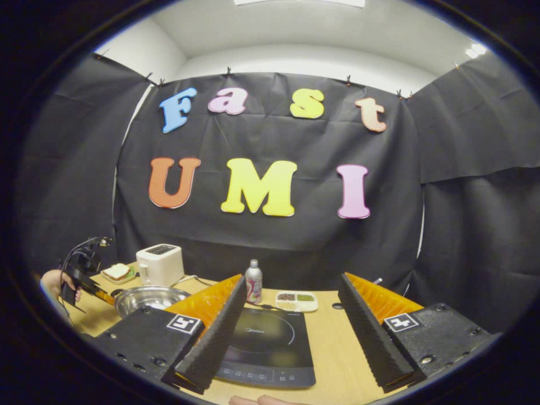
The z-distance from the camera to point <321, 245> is 33.4 in.
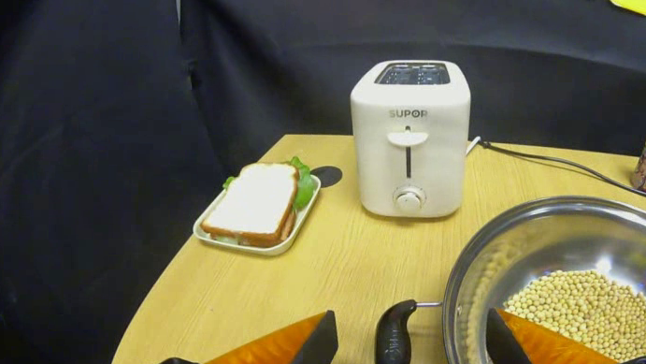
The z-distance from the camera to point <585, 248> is 7.3 in.
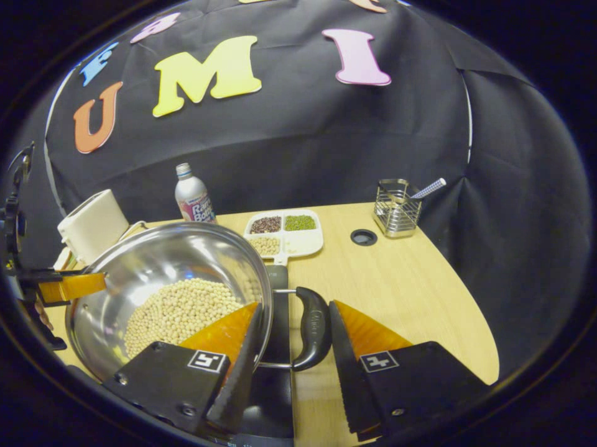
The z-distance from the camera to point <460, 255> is 24.7 in.
